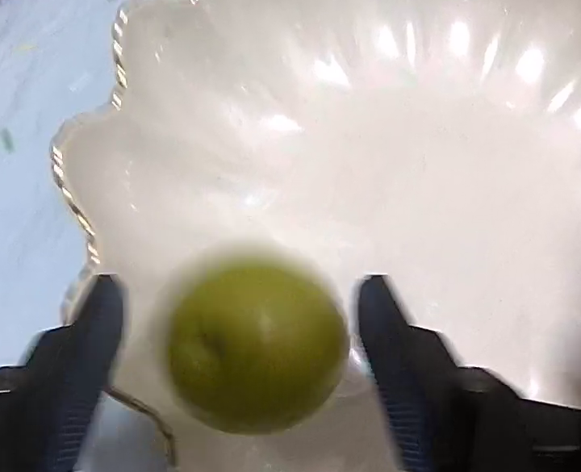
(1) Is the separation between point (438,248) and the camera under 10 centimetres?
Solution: No.
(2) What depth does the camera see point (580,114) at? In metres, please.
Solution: 0.220 metres.
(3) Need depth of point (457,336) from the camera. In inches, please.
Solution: 7.5 inches.
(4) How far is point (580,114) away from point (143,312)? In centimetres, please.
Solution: 22.4 centimetres.
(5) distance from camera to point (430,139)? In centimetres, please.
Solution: 22.5 centimetres.
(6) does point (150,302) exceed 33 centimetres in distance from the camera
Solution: No.
